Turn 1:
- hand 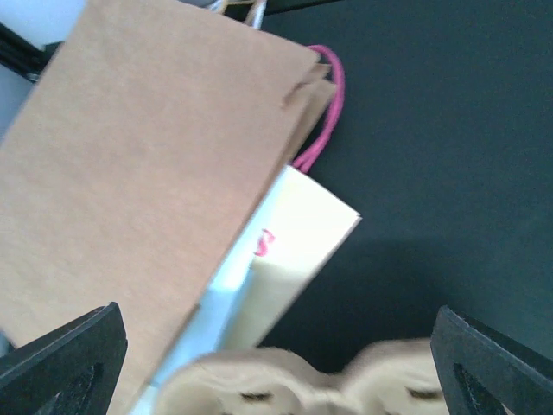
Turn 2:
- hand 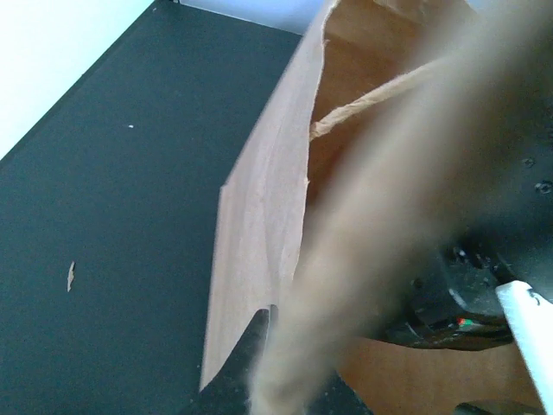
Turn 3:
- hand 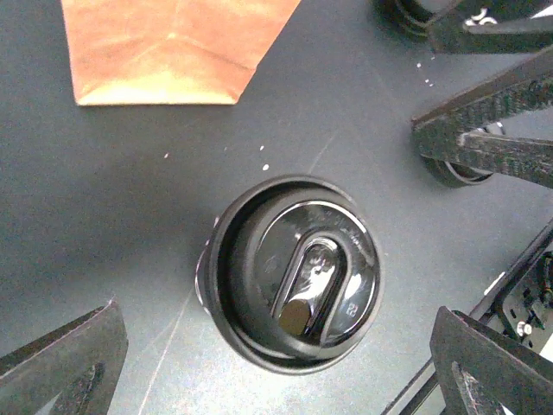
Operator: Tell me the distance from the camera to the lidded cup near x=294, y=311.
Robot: 13.8 cm
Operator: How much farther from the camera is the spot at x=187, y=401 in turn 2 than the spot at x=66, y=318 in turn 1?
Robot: 10.5 cm
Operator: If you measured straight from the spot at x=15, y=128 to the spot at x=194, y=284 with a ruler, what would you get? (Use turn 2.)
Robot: 42.4 cm
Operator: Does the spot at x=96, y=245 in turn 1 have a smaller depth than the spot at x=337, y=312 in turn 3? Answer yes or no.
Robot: No
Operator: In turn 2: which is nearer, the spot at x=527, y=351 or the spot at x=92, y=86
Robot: The spot at x=527, y=351
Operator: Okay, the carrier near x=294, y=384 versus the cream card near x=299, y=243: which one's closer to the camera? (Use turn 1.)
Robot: The carrier
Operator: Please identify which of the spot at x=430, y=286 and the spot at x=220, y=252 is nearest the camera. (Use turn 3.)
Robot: The spot at x=220, y=252
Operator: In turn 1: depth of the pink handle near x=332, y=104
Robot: 25.8 cm
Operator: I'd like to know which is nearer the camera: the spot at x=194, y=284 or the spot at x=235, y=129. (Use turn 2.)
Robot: The spot at x=194, y=284
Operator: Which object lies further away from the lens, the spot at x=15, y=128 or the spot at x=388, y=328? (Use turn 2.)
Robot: The spot at x=15, y=128
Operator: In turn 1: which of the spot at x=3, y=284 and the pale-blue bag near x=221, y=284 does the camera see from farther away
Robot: The spot at x=3, y=284
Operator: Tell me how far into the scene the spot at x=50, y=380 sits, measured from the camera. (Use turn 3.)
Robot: 6.6 cm
